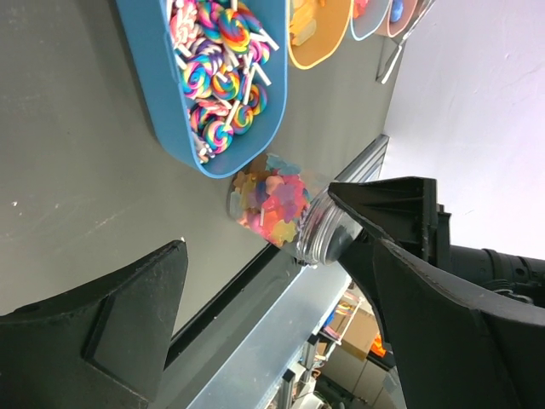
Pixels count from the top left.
Which has more distance from the camera: point (274,305) or point (195,73)?
Answer: Point (274,305).
So which is further, point (396,231) or point (201,190)?
Answer: Point (201,190).
Depth of point (514,342) from the viewer?
Answer: 5.8 cm.
How far is point (396,231) from point (195,73)?
Answer: 17.7 cm.
What is the distance between the camera and point (492,272)?
Answer: 24.9 cm.
